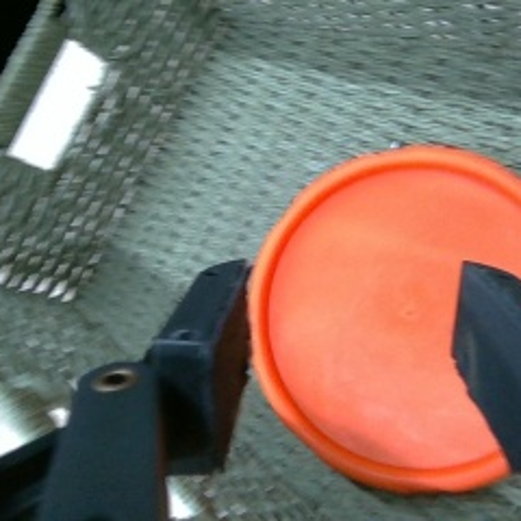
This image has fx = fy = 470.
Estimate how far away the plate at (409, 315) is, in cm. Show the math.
Real size ≈ 14.8 cm
Edges: (320, 456), (508, 175)
Size in pixels = √((508 − 320)² + (456 − 175)²) = 338 px
Depth = focal length × real size ÷ size in pixels = 470 × 14.8 ÷ 338 = 20.6 cm
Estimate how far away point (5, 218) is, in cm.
29.4
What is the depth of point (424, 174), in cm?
22.7
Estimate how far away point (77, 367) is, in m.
0.251
